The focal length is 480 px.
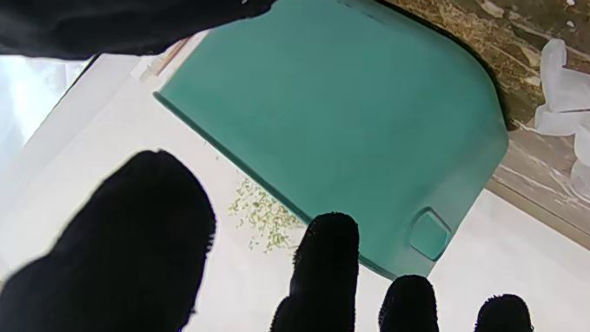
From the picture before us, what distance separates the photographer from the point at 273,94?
331 mm

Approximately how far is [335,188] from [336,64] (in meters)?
0.087

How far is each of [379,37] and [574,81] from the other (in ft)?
0.426

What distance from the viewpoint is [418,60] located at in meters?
0.294

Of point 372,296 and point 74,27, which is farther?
point 372,296

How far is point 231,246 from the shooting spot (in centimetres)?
78.5

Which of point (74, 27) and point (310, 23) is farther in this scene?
point (310, 23)

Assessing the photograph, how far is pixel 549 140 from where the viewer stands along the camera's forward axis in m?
0.332

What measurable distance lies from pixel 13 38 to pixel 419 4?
21.2cm

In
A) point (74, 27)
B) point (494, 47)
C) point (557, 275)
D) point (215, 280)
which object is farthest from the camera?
point (215, 280)

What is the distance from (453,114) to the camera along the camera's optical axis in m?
0.294

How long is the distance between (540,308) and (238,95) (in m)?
0.441

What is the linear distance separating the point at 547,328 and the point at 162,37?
528 millimetres

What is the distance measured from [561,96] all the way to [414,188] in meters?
0.100

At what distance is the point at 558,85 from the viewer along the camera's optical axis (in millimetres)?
223

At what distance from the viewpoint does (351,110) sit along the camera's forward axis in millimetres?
299

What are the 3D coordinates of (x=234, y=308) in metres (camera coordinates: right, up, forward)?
(-0.093, -0.222, 0.742)

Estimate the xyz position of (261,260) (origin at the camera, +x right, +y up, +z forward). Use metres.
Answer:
(-0.051, -0.149, 0.752)

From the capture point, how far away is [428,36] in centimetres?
29.9

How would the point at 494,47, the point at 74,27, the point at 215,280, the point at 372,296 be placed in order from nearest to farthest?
1. the point at 74,27
2. the point at 494,47
3. the point at 372,296
4. the point at 215,280

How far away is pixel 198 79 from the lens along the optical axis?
0.370 metres

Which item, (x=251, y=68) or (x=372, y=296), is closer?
(x=251, y=68)

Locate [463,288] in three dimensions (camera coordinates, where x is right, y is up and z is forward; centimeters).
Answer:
(22.1, -16.0, 58.4)
